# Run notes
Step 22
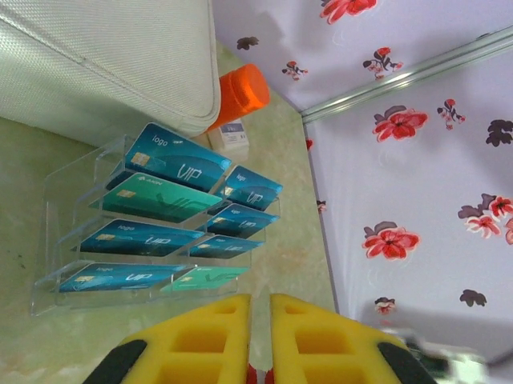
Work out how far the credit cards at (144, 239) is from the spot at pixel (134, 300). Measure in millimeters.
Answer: 77
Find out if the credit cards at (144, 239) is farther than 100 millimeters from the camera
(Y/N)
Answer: Y
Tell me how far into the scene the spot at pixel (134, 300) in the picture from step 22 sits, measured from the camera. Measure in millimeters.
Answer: 280
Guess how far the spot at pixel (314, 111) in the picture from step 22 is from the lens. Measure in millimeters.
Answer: 832
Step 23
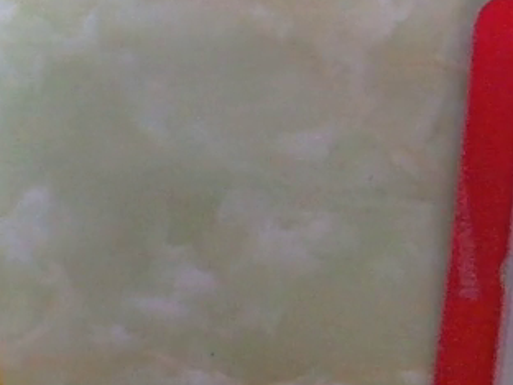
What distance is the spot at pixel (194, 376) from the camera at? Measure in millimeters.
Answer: 127
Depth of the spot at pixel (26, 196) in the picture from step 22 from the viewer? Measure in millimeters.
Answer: 228
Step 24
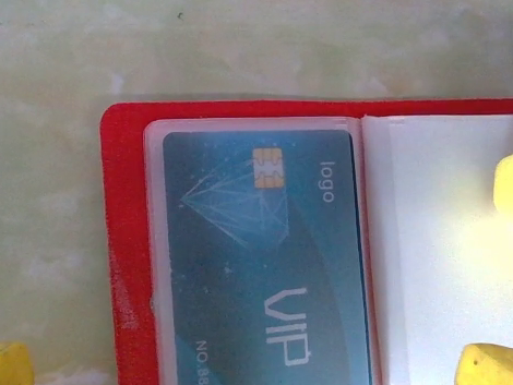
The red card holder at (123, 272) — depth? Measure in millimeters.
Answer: 112
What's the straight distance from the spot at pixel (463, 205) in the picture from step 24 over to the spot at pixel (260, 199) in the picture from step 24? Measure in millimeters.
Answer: 65
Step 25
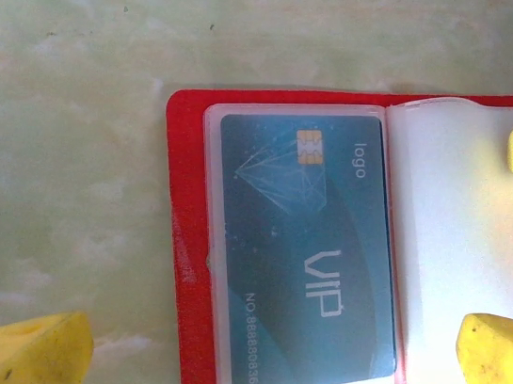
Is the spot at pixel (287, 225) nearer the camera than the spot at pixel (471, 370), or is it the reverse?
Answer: spot at pixel (471, 370)
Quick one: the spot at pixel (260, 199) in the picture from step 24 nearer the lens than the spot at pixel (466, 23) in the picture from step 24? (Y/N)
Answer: Y
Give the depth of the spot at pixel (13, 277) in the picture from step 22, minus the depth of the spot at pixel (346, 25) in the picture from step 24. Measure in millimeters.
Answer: 69
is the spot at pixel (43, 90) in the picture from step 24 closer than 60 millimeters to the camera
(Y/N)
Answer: N
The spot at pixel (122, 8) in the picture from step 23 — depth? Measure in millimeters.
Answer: 127
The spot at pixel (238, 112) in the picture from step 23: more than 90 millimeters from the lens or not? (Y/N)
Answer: Y
